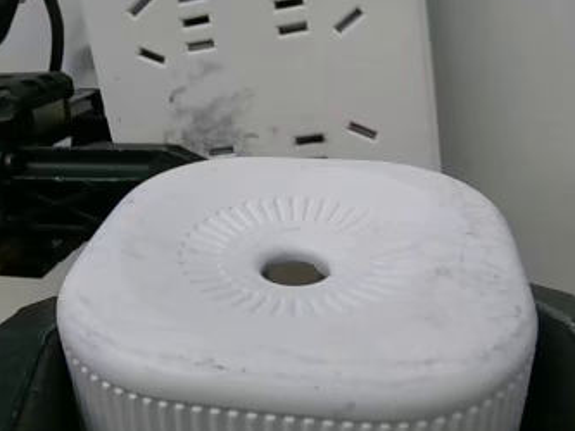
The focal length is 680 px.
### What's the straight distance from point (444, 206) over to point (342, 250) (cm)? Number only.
2.0

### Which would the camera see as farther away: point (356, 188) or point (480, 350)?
point (356, 188)

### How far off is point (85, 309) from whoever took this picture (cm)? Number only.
7.4

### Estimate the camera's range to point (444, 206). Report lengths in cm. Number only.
10.0

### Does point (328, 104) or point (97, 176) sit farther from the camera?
point (328, 104)

